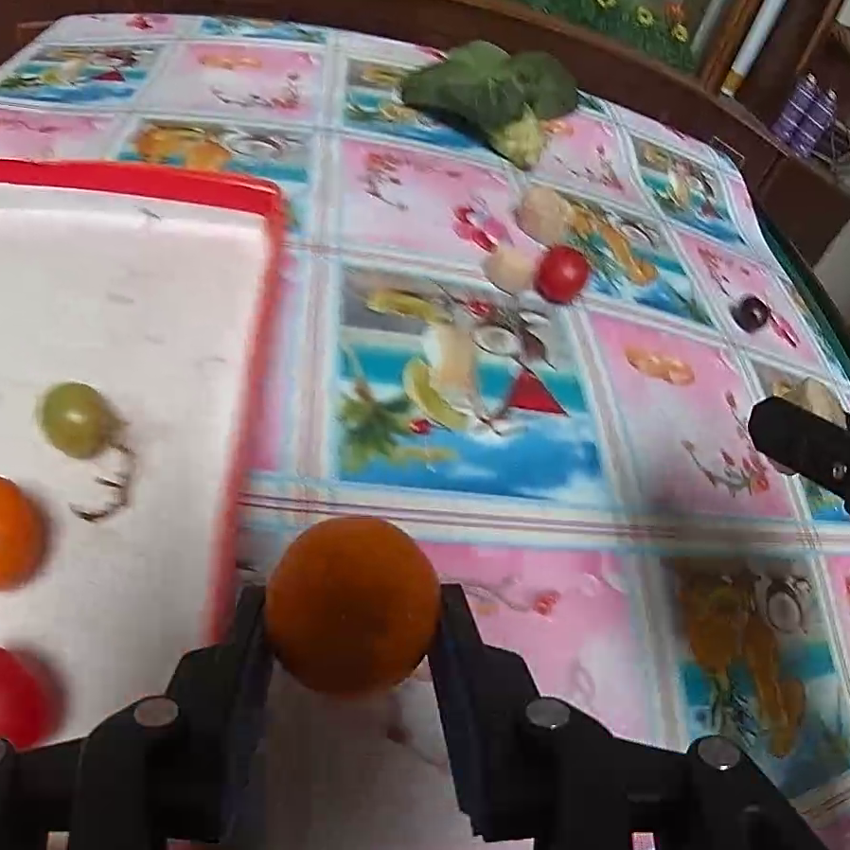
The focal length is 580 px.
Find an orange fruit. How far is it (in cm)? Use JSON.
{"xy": [354, 595], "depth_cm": 9.8}
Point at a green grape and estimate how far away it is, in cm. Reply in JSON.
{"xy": [80, 425], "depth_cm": 18.2}
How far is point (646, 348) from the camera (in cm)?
30.3
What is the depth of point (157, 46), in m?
0.40
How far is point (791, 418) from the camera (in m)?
0.14
